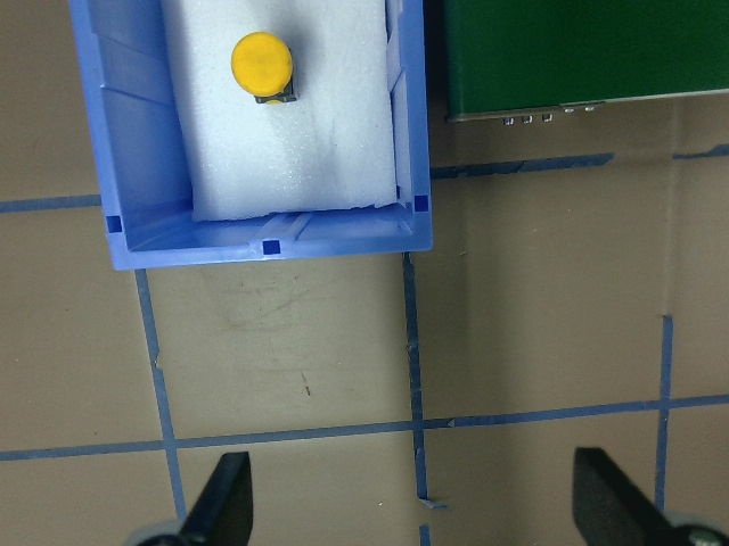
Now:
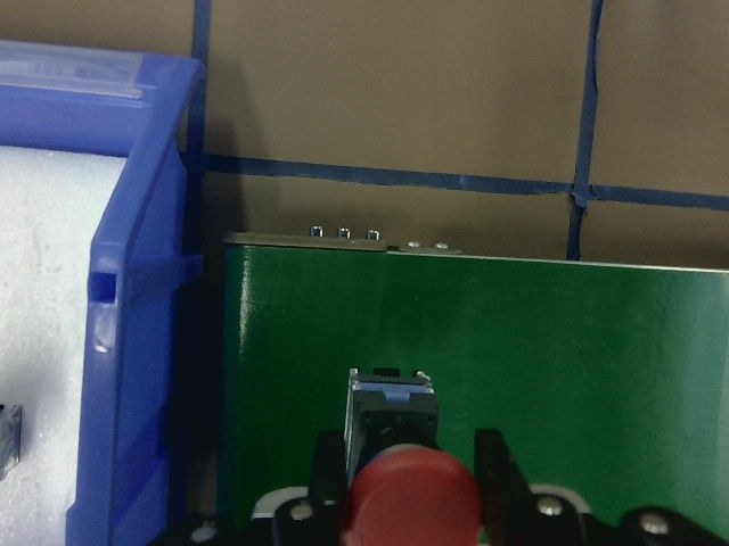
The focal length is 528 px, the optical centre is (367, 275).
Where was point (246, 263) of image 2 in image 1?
out of view
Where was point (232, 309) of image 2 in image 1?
out of view
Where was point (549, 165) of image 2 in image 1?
out of view
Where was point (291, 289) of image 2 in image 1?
out of view
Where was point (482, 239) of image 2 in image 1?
out of view
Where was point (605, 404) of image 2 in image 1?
out of view
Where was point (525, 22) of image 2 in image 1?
out of view
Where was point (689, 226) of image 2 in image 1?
out of view
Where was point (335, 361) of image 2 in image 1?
out of view
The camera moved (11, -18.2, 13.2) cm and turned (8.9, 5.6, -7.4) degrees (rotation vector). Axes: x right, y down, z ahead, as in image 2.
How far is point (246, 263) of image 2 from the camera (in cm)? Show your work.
In image 1: out of view, so can't triangulate
Depth ≈ 25.4 cm
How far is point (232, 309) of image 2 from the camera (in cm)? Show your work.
In image 1: out of view, so can't triangulate
Depth ≈ 25.6 cm
